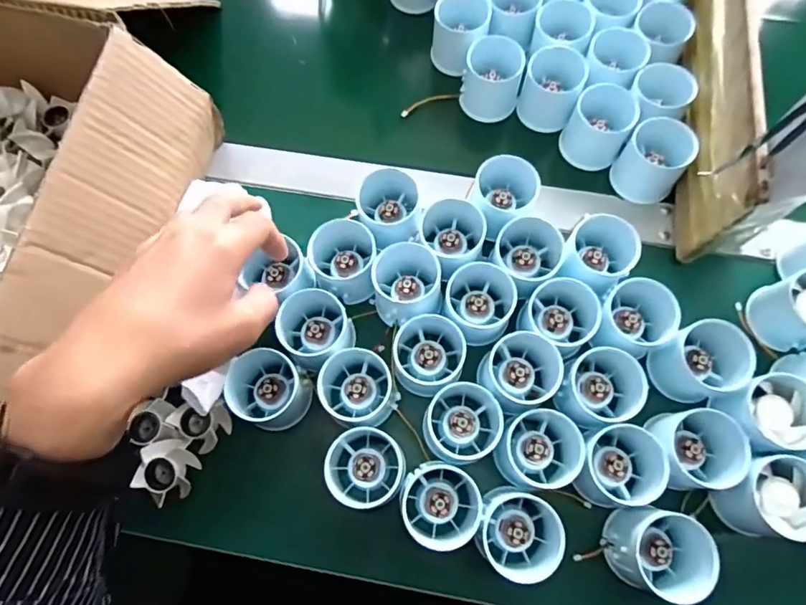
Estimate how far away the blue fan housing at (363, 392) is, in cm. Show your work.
Endpoints: (316, 393), (399, 393)
Real span ≈ 6.1 cm
Span in pixels = 399 − 316 = 83 px
Focal length ≈ 510 px
Depth = focal length × real span ÷ span in pixels = 510 × 6.1 ÷ 83 = 37.5 cm
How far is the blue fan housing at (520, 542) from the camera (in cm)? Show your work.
Endpoints: (520, 491), (520, 584)
Real span ≈ 6.3 cm
Span in pixels = 584 − 491 = 93 px
Depth = focal length × real span ÷ span in pixels = 510 × 6.3 ÷ 93 = 34.5 cm
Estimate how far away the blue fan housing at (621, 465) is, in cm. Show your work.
Endpoints: (572, 483), (667, 483)
Real span ≈ 6.6 cm
Span in pixels = 667 − 572 = 95 px
Depth = focal length × real span ÷ span in pixels = 510 × 6.6 ÷ 95 = 35.4 cm
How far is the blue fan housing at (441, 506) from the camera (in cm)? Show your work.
Endpoints: (438, 461), (438, 552)
Real span ≈ 6.3 cm
Span in pixels = 552 − 461 = 91 px
Depth = focal length × real span ÷ span in pixels = 510 × 6.3 ÷ 91 = 35.3 cm
